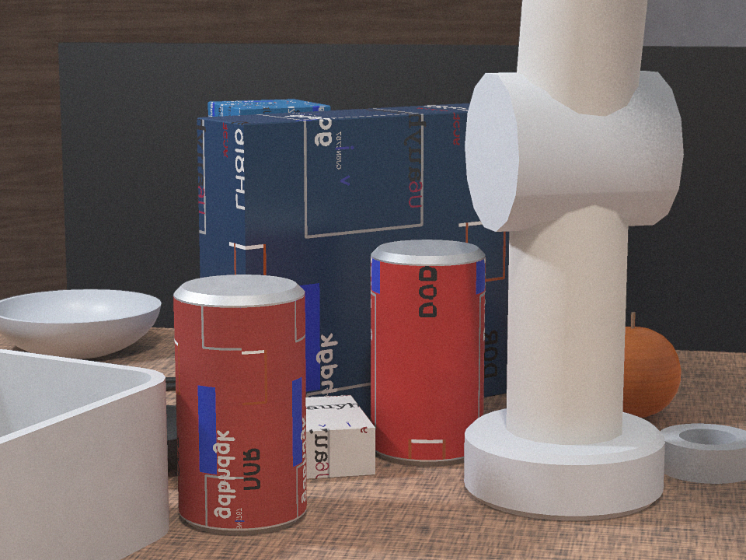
From where this photo was taken, how far away is the bowl at (77, 309)?
Roughly 1240 millimeters.

How far does the can at (241, 403) lie from the point of view of this shot?
Roughly 773 millimeters.

how far the bowl at (77, 309) from the can at (241, 403)
Roughly 497 millimeters.

I'd like to know the distance between pixel (451, 331) and pixel (188, 158).
Roughly 691 millimeters.

Give me the range from the camera to pixel (36, 316).
Roughly 1224 millimeters.

If you measured from the camera, how much farther would pixel (445, 386) be than pixel (233, 337)?
Roughly 125 millimeters.

Could you tell me how far apart pixel (233, 337) and pixel (261, 285) really are?
Roughly 40 millimeters.

Is pixel (243, 271) more in the foreground than pixel (261, 285)?
No.

